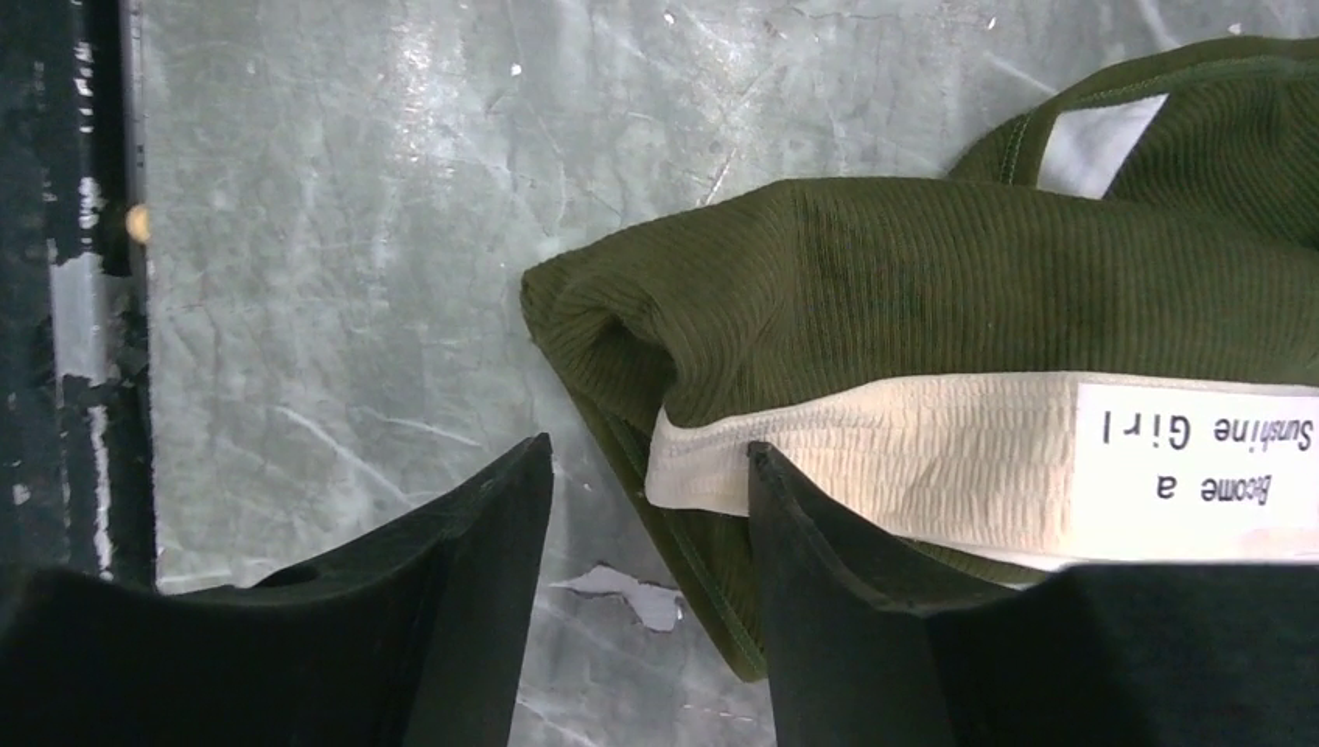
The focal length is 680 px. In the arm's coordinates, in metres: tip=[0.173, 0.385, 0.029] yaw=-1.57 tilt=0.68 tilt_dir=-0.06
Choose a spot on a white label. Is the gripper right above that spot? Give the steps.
White label: pixel (1196, 459)
Spot straight below the gripper: (645, 455)
Error right in the image ≈ 0.108 m
Error up in the image ≈ 0.004 m
Image right, in the arm's axes = (cos(yaw), sin(yaw)) = (cos(-1.57), sin(-1.57)) = (0.001, -1.000)
Image up, in the arm's axes = (-sin(yaw), cos(yaw)) = (1.000, 0.001)
Move = error right × image right + error up × image up = 0.108 × (0.001, -1.000) + 0.004 × (1.000, 0.001) = (0.004, -0.108) m
Target = tip + move = (0.173, 0.385) + (0.004, -0.108) = (0.177, 0.277) m
Distance to move = √(0.004² + (-0.108)²) = 0.108 m
Lined up (within 0.02 m)? 0.108 ≥ 0.02, so no
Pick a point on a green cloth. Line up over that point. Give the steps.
Green cloth: pixel (798, 291)
Spot straight below the gripper: (645, 455)
Error right in the image ≈ 0.031 m
Error up in the image ≈ 0.036 m
Image right, in the arm's axes = (cos(yaw), sin(yaw)) = (cos(-1.57), sin(-1.57)) = (0.001, -1.000)
Image up, in the arm's axes = (-sin(yaw), cos(yaw)) = (1.000, 0.001)
Move = error right × image right + error up × image up = 0.031 × (0.001, -1.000) + 0.036 × (1.000, 0.001) = (0.036, -0.031) m
Target = tip + move = (0.173, 0.385) + (0.036, -0.031) = (0.209, 0.354) m
Distance to move = √(0.036² + (-0.031)²) = 0.048 m
Lined up before moving (within 0.02 m)? 0.048 ≥ 0.02, so no
